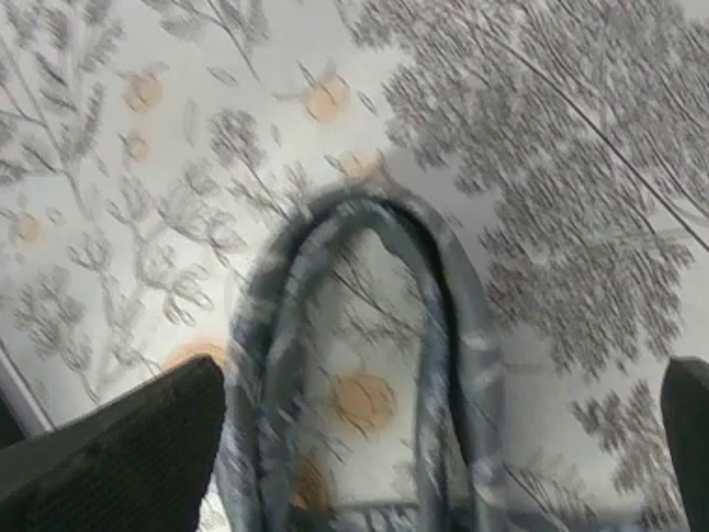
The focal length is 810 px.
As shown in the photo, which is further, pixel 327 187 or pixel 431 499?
pixel 327 187

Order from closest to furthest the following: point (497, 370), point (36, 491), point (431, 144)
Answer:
point (36, 491), point (497, 370), point (431, 144)

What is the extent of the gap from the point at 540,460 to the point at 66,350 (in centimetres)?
17.0

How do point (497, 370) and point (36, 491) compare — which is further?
point (497, 370)

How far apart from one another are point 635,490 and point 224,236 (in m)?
0.15

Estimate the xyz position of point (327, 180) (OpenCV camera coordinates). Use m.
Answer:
(-0.007, -0.026, 0.251)

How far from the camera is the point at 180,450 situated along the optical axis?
126mm

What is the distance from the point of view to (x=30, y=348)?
0.989 ft

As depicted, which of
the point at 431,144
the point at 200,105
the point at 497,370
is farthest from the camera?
the point at 200,105

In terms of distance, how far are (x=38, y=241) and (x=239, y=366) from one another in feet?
0.40

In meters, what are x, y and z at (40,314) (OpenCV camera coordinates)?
(-0.110, 0.017, 0.300)

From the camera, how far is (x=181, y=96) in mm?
274

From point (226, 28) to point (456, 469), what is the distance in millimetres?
156

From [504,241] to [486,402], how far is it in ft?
0.15

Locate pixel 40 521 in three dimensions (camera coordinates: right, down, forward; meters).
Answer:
(-0.032, 0.026, 0.086)

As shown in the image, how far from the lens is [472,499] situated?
219 millimetres

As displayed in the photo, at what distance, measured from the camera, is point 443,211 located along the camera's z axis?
0.23 meters

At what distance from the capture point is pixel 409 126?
239 millimetres

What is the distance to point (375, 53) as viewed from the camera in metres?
0.24

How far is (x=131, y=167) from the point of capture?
11.14 inches

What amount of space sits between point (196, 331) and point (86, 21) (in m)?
0.12

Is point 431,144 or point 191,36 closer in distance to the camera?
point 431,144

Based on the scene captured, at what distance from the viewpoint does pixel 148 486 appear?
0.374 feet
